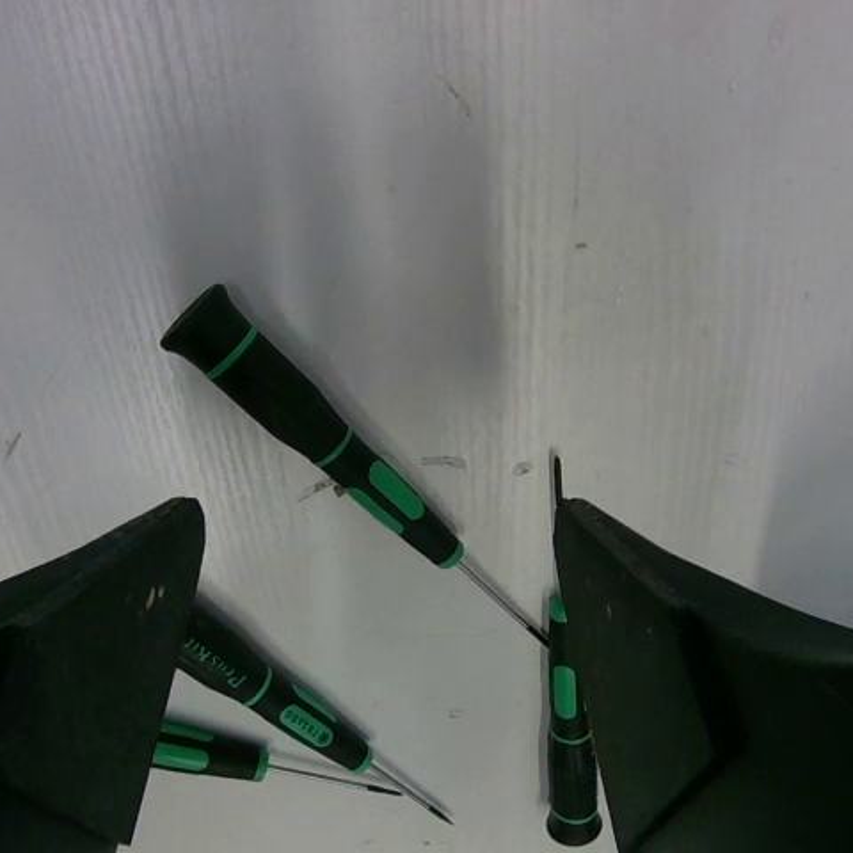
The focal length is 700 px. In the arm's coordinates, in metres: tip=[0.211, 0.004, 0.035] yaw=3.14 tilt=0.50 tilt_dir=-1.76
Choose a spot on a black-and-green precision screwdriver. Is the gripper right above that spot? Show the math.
Black-and-green precision screwdriver: at (217, 656)
Going straight down, the gripper lands at: (367, 454)
Offset right in the image ~ -0.044 m
Offset up in the image ~ -0.060 m
Image right, in the arm's axes = (cos(yaw), sin(yaw)) = (cos(3.14), sin(3.14)) = (-1.000, 0.002)
Image up, in the arm's axes = (-sin(yaw), cos(yaw)) = (-0.002, -1.000)
Move = offset right * image right + offset up * image up = -0.044 * (-1.000, 0.002) + (-0.060) * (-0.002, -1.000) = (0.044, 0.060) m
New position = tip + move = (0.211, 0.004) + (0.044, 0.060) = (0.255, 0.064) m
Distance to move = sqrt(0.044**2 + 0.060**2) = 0.074 m
Lined up (within 0.02 m)? 0.074 >= 0.02, so no
